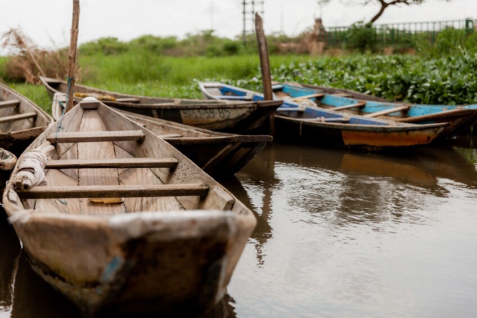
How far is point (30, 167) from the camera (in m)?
3.160
